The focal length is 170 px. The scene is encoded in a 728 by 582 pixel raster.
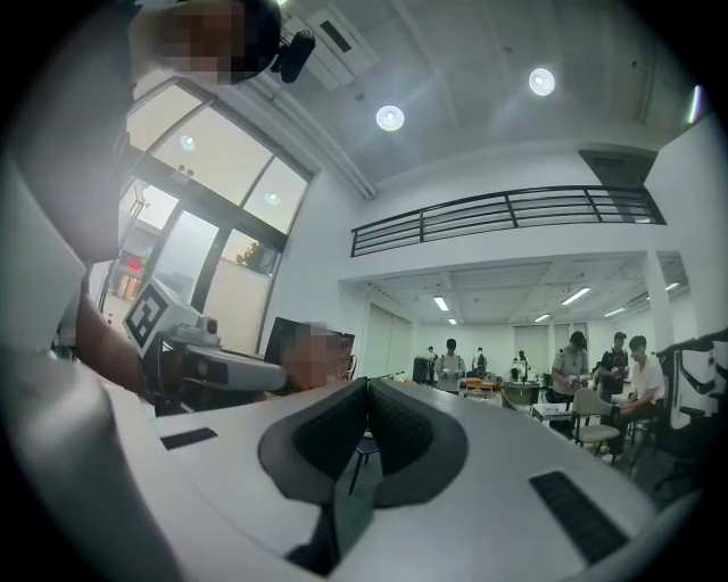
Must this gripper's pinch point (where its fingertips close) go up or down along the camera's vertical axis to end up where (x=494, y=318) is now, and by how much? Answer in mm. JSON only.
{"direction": "down", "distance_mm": 1124}

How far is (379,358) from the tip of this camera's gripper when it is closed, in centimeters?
628.5

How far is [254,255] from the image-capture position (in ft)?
9.12

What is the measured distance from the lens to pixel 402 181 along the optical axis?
4.22 metres

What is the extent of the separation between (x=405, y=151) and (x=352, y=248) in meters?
2.80

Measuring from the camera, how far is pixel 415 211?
3482 mm

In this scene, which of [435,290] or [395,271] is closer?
[395,271]

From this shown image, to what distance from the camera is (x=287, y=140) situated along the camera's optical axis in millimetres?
2919

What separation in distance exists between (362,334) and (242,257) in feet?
11.56

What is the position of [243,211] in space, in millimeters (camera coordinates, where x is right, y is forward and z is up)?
(-2177, 2543, 1416)

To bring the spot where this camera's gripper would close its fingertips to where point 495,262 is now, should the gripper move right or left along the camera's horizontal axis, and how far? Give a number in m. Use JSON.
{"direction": "right", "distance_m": 2.013}

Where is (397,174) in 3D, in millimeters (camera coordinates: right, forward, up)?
(874, 4088, 3157)

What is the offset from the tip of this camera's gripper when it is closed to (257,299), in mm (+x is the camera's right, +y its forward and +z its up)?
(-1925, 2677, -105)

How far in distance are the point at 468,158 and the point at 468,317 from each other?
5.75 metres

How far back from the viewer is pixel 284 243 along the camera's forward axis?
323.7 centimetres

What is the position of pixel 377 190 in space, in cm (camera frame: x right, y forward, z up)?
(34.8, 463.9, 297.2)

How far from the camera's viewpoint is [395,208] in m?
4.02

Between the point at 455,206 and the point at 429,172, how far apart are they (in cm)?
153.2

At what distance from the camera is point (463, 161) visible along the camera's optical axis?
10.732 ft

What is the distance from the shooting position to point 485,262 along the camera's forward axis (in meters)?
2.32

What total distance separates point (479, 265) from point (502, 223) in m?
1.00

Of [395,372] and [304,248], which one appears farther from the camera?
[395,372]

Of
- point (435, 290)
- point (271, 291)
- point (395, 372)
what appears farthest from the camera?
point (395, 372)

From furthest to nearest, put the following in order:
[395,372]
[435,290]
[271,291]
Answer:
1. [395,372]
2. [435,290]
3. [271,291]

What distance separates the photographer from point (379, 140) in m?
3.25

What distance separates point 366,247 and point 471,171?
3.13m

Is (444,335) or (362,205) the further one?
(444,335)
